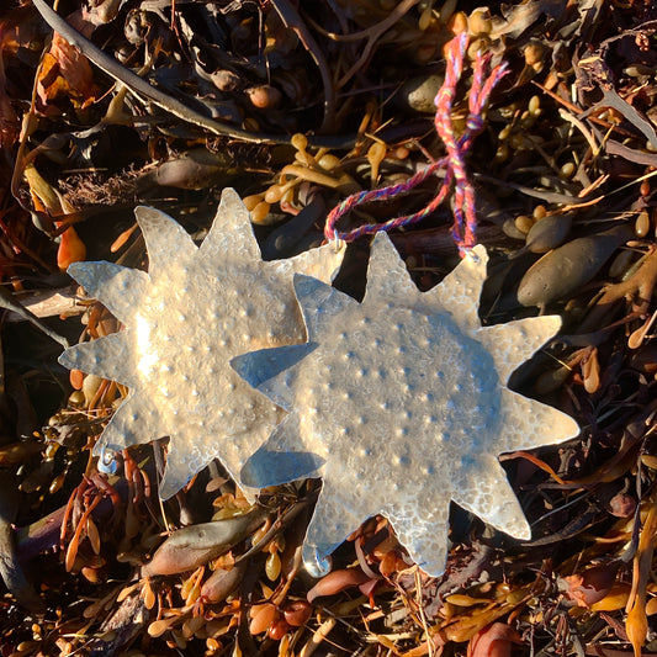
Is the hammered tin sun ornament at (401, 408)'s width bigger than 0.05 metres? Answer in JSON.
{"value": true}
